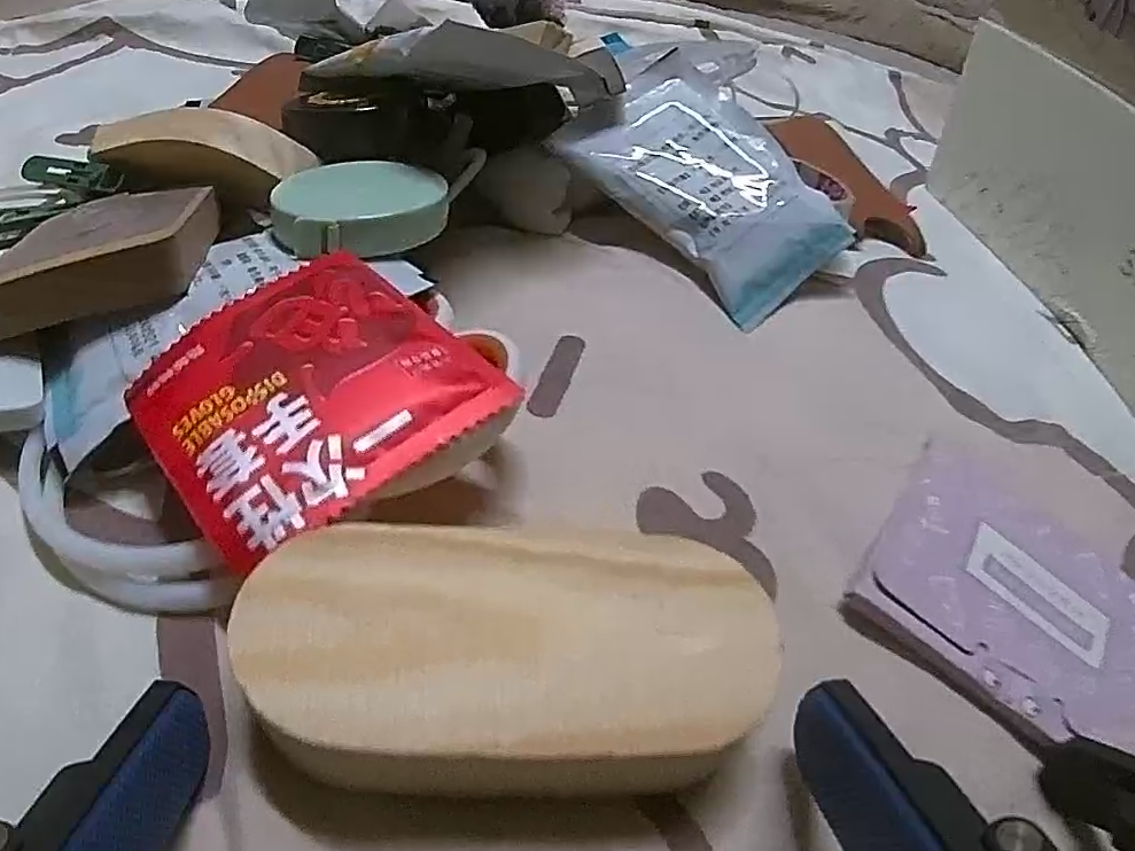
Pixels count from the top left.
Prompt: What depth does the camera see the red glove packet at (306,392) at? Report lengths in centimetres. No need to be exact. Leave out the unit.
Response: 13

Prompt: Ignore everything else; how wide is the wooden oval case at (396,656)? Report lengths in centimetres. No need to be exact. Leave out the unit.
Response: 4

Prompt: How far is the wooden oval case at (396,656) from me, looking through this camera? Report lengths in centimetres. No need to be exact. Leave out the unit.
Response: 10

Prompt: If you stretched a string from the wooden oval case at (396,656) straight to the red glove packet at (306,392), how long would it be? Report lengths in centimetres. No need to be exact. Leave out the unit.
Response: 6

